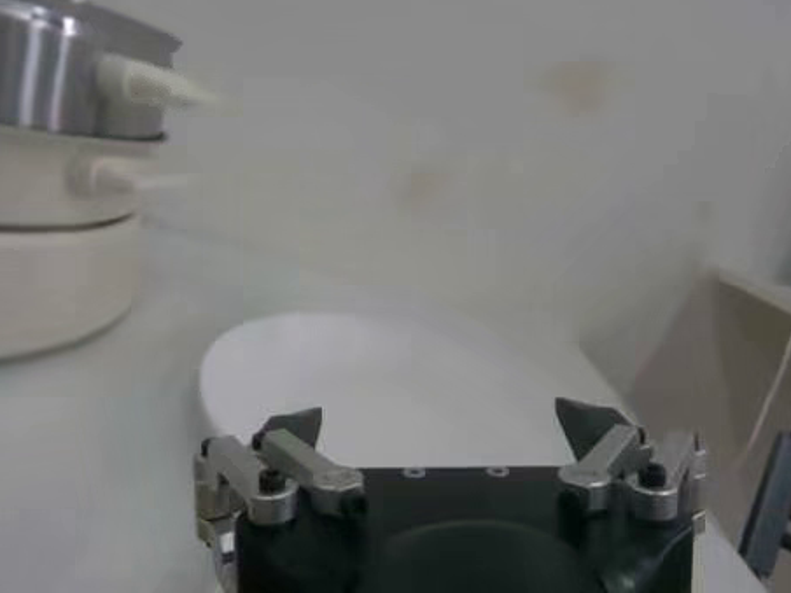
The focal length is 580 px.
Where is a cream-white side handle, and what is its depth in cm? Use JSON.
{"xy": [133, 83], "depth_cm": 33.8}
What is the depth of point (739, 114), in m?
0.716
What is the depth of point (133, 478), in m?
0.299
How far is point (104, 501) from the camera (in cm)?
27.9
